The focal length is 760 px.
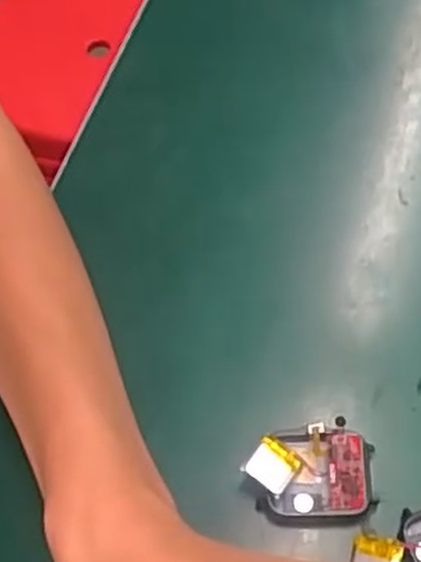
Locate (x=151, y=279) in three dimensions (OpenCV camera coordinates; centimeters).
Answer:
(-2.8, 0.0, 37.5)

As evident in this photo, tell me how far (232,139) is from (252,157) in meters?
0.018

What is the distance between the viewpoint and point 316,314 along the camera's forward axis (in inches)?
14.19

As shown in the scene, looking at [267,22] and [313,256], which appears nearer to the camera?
[313,256]

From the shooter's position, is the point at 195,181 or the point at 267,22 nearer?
the point at 195,181

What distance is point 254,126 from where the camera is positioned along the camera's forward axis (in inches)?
16.78

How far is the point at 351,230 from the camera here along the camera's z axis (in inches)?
14.87

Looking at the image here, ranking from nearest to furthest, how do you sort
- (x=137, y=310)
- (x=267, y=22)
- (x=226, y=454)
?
(x=226, y=454), (x=137, y=310), (x=267, y=22)

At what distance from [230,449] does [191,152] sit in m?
0.166

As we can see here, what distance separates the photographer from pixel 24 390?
11.43 inches

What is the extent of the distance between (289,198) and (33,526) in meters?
0.199

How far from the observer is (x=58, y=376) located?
284mm

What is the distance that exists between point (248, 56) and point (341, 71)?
0.180ft

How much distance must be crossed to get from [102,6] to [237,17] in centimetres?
41.8

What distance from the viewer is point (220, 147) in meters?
0.420

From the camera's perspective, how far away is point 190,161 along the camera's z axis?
414 millimetres

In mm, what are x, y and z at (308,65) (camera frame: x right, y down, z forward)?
(56, -121, 442)

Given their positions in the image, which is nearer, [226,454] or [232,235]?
[226,454]

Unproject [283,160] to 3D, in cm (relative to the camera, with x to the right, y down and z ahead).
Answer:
(3.9, -6.3, 40.9)

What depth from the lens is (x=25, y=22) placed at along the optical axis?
88.7cm

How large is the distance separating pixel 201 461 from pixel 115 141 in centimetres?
18.6

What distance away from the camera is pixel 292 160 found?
408 mm

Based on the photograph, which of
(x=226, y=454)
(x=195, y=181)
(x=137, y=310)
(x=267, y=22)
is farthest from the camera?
(x=267, y=22)
